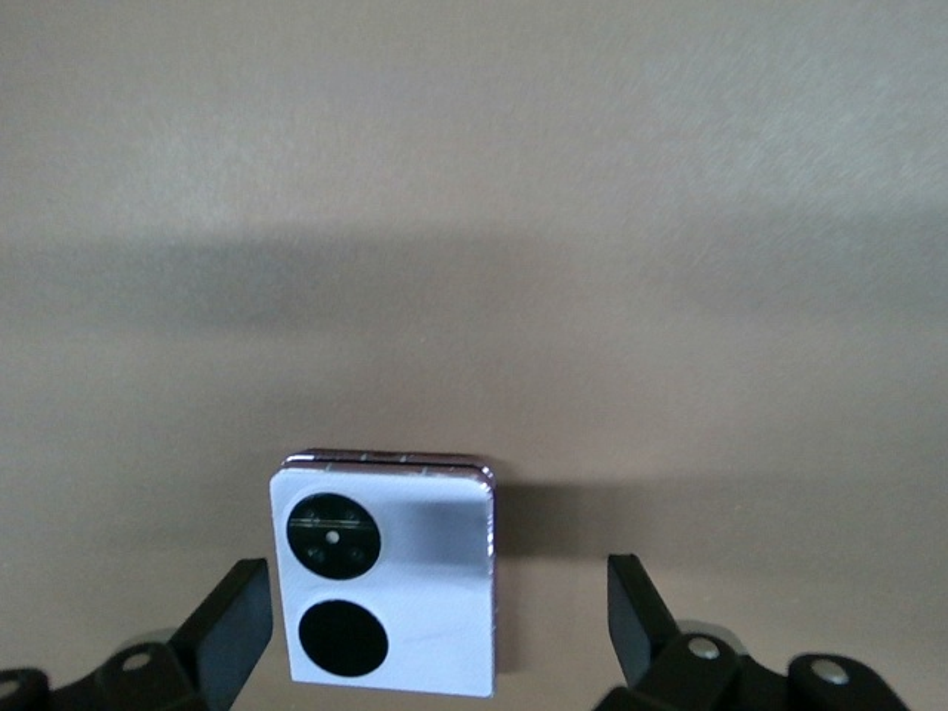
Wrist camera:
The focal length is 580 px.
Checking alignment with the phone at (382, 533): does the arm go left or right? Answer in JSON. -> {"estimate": "left"}
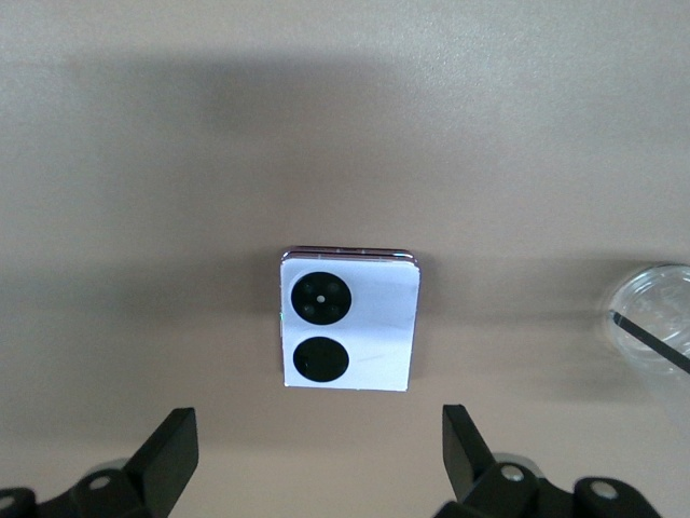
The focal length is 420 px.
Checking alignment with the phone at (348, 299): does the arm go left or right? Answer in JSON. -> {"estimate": "right"}
